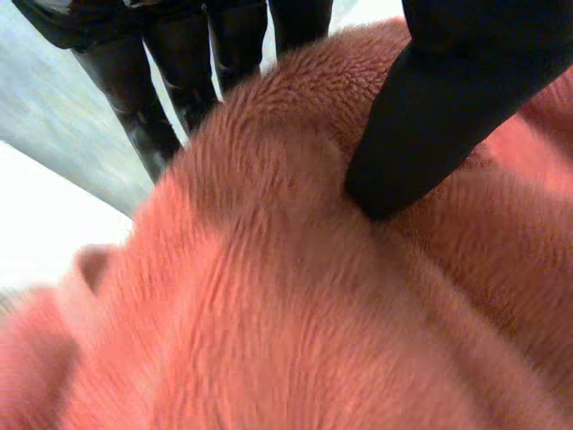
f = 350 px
Between pixel (x=75, y=116) and pixel (x=76, y=108), what's the distance in centimeters? Digits only.
1.0
Could you work out the distance between pixel (x=123, y=148) and pixel (x=78, y=219) in centimeters? Digits only.
12.7
How far off is pixel (x=76, y=108) from whoever took this picture in centimeters? Digits only.
49.3
Q: distance between pixel (x=112, y=129) and pixel (x=76, y=66) in centimeters? Digits only.
9.1
How far from the camera would you say pixel (x=46, y=204) is in centimeters? Digits only.
44.4
depth of pixel (x=78, y=219)
(Unit: centimeters) Digits only.
46.8
In this picture, how far from the camera is pixel (x=112, y=129) in centimeters? Digits only.
51.5
From the camera, how far is pixel (x=123, y=148) in centimeters? Digits only.
52.8
